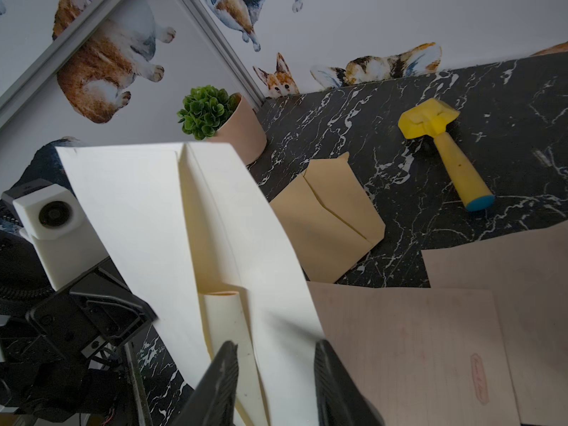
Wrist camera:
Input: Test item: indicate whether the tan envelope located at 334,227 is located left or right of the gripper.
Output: The answer is right.
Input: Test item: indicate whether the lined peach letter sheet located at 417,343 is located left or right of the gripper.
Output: The answer is right.
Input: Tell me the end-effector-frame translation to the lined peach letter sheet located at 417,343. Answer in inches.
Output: The gripper should go 5.4 in to the right, 4.8 in down and 3.8 in forward.
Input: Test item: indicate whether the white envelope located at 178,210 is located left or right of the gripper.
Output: The answer is left.
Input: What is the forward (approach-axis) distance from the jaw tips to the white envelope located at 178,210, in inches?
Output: Looks like 0.9 in.
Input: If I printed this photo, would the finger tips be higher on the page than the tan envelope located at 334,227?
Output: No.
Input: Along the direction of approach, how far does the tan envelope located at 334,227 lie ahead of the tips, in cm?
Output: Approximately 25.6 cm.
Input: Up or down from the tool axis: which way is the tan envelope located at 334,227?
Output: In the tool frame, the vertical direction toward the tan envelope located at 334,227 is down.
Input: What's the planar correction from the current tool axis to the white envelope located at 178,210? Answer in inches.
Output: The alignment correction needed for the white envelope located at 178,210 in the gripper frame is 1.6 in to the left and 1.8 in up.
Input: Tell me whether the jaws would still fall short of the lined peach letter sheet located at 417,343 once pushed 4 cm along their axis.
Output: Yes
